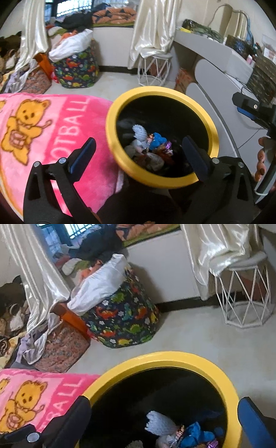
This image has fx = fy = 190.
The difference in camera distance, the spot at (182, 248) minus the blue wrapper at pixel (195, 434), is 0.822 meters.
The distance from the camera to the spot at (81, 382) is 0.404 meters.
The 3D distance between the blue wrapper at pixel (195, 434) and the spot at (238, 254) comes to 0.880 meters.
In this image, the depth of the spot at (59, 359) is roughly 1.442 meters.
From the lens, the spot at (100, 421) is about 0.313 meters away.
